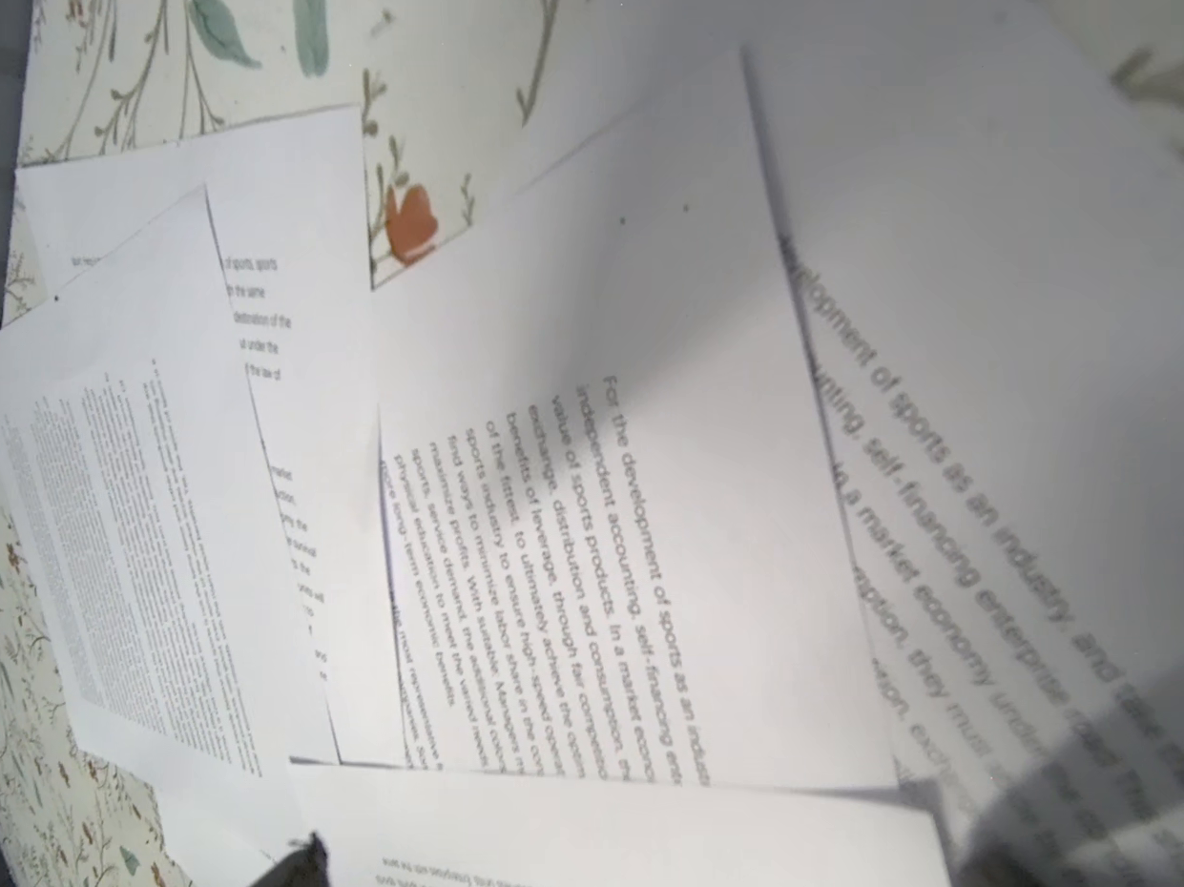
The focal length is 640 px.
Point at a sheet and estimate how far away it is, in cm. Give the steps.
Location: (113, 390)
Edge pixels: (84, 275), (211, 801)
Apparent size = √((211 - 84)² + (801 - 275)²) = 541 px
Actual size ≈ 19.9 cm
Depth = focal length · actual size / apparent size = 640 · 19.9 / 541 = 23.5 cm
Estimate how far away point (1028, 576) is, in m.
0.082
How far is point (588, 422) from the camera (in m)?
0.117
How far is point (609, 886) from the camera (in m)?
0.141
